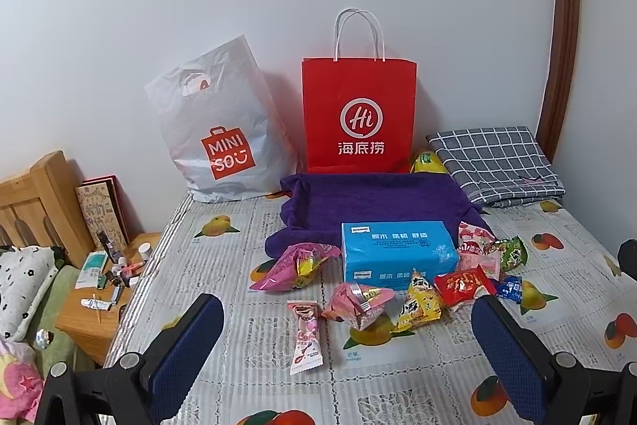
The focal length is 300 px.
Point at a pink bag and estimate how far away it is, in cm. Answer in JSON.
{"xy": [292, 266], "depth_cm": 36.4}
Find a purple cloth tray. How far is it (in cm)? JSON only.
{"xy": [375, 202], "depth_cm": 58.7}
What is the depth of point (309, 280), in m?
0.40
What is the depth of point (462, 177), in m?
0.60
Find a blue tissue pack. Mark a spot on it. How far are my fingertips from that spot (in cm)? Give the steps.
Where the fingertips would meet: pixel (347, 288), depth ~ 13.1 cm
Blue tissue pack: pixel (398, 251), depth ~ 38.2 cm
Forward = object depth - fingertip depth = 38.2 - 13.1 = 25.1 cm
Right of the fingertips ~ 6.6 cm
Down from the fingertips ~ 1.7 cm
Straight-line distance = sqrt(forward**2 + right**2 + down**2) = sqrt(25.1**2 + 6.6**2 + 1.7**2) = 26.0 cm
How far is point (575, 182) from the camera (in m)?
0.67
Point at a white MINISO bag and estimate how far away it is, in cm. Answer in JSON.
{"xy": [218, 127], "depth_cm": 50.3}
